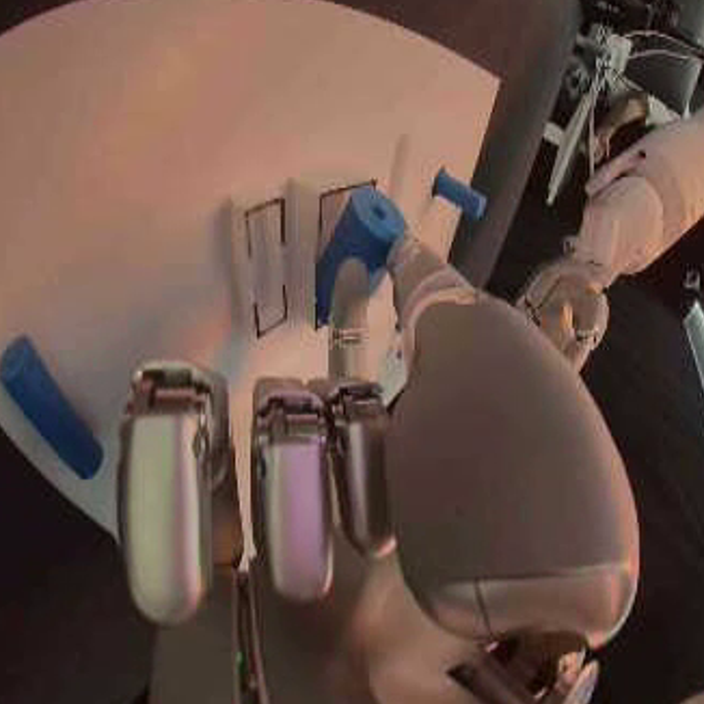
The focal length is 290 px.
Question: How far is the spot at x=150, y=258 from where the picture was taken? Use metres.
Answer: About 0.093 m.

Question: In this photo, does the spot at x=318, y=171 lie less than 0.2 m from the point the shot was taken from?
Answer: Yes.

